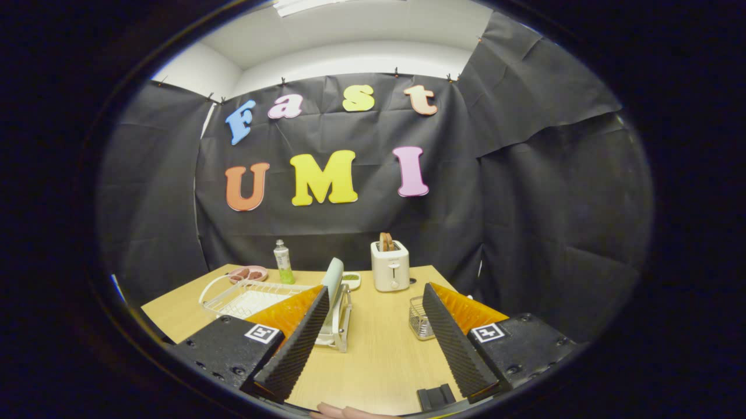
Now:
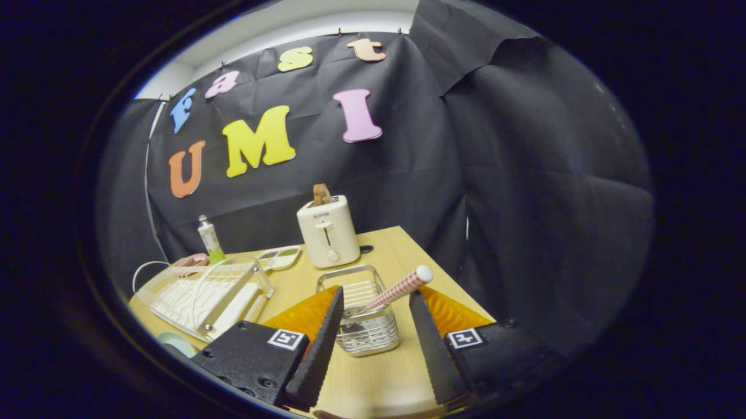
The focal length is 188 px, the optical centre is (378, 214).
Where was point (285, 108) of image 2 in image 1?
[352, 154]
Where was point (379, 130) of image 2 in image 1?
[426, 189]
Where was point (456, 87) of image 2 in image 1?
[492, 154]
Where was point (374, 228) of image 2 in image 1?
[413, 265]
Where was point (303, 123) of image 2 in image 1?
[366, 170]
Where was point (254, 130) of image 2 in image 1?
[322, 168]
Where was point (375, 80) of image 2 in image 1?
[427, 136]
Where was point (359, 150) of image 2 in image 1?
[409, 203]
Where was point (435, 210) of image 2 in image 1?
[457, 254]
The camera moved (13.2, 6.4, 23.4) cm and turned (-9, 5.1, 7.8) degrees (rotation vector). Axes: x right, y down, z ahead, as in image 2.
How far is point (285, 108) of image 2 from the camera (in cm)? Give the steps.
Match in image 1: (352, 154)
Lens distortion: too large to triangulate
Estimated depth ≈ 62.2 cm
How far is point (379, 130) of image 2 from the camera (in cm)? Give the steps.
Match in image 1: (426, 189)
Lens distortion: too large to triangulate
Estimated depth ≈ 71.4 cm
